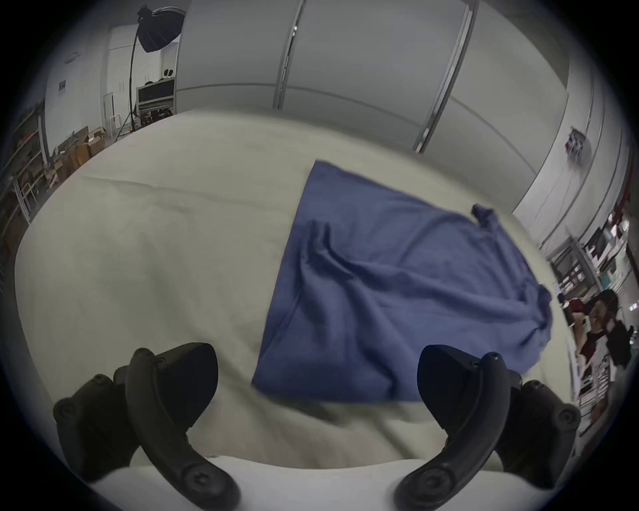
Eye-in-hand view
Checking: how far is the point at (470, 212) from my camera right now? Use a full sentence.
From where the picture was taken, the point at (470, 212) is about 398 millimeters away.
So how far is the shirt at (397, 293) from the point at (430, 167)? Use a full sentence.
The straight-line distance between the shirt at (397, 293) and the point at (430, 167) is 646 millimeters.
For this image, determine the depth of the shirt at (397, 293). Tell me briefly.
The camera depth at the shirt at (397, 293) is 172 millimeters.
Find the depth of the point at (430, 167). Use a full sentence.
The estimated depth of the point at (430, 167) from the camera is 579 millimeters.
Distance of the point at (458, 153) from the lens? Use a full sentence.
The distance between the lens and the point at (458, 153) is 989 millimeters.
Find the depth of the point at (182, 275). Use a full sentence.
Along the camera's viewing axis, the point at (182, 275) is 140 millimeters out.
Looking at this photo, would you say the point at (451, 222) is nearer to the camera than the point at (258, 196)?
no
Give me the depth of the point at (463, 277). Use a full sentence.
Seen from the camera, the point at (463, 277) lies at a depth of 212 millimeters.
